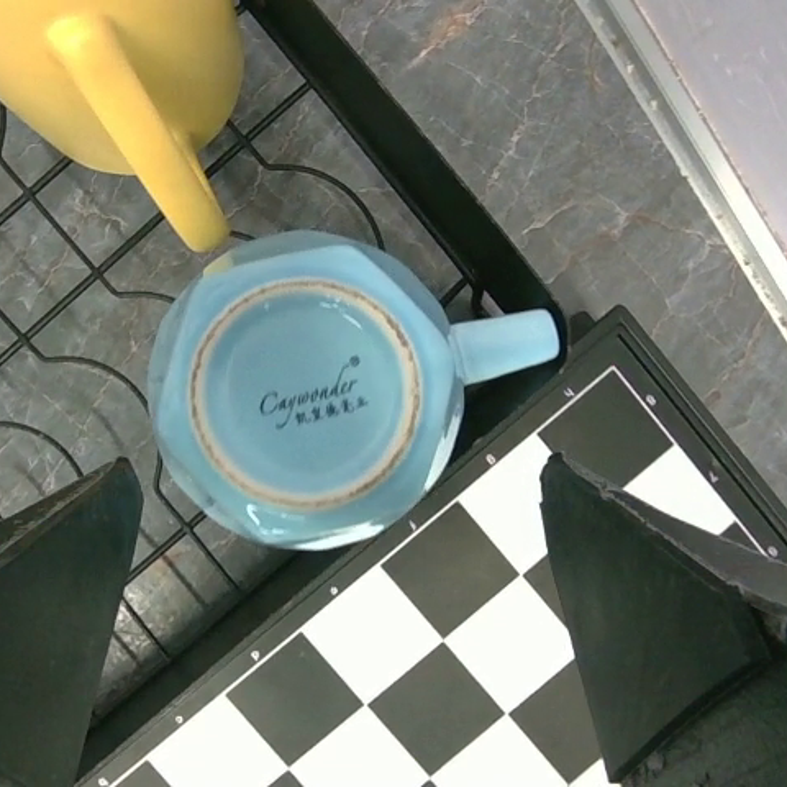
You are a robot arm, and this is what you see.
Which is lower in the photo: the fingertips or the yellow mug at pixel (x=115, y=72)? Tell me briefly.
In the photo, the fingertips appear lower than the yellow mug at pixel (x=115, y=72).
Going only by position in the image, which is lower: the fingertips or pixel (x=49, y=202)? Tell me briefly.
In the image, the fingertips appear lower than pixel (x=49, y=202).
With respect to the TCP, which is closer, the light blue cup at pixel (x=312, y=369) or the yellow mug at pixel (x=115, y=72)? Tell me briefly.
closer: the light blue cup
